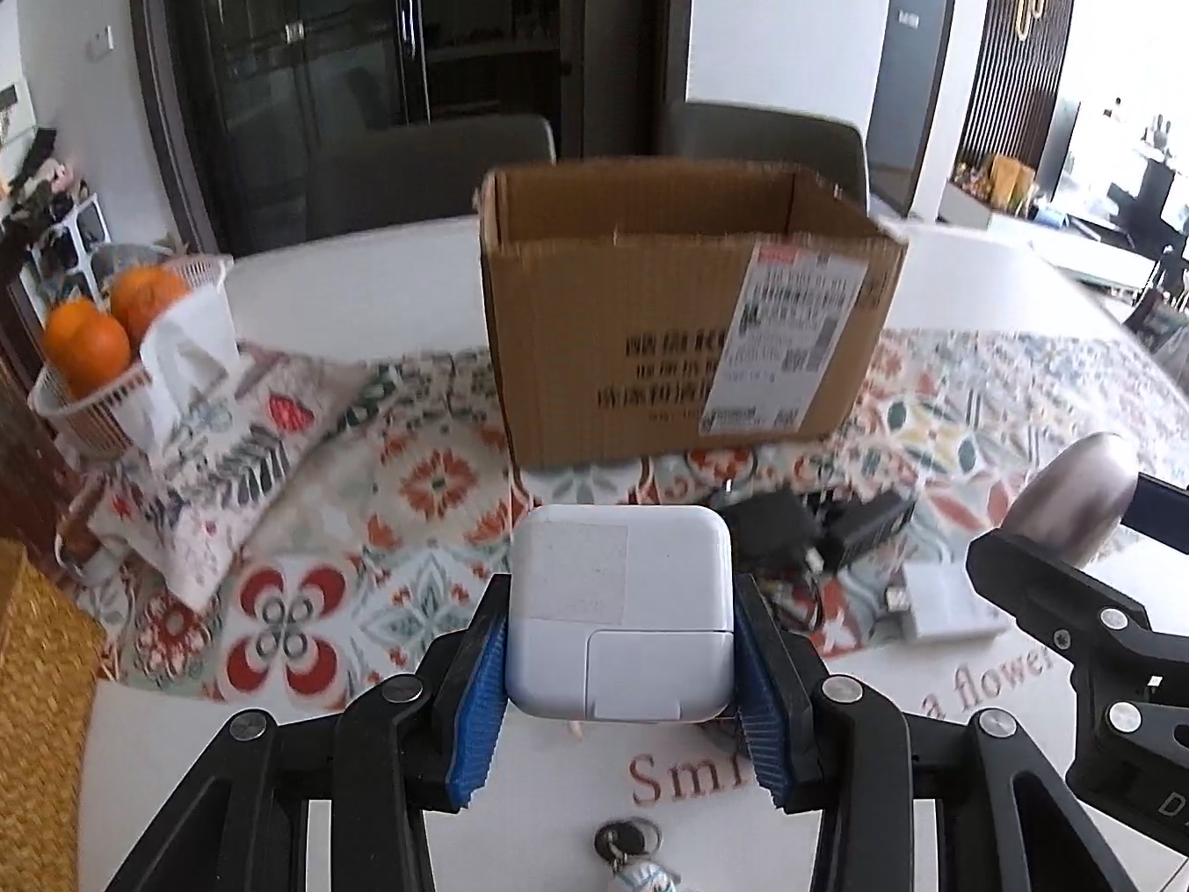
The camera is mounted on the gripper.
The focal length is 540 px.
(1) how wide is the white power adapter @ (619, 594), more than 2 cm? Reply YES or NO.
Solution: YES
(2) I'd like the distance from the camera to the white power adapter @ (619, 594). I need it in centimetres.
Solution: That's 9.9 cm.
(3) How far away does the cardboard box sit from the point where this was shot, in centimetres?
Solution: Depth: 25.4 cm.
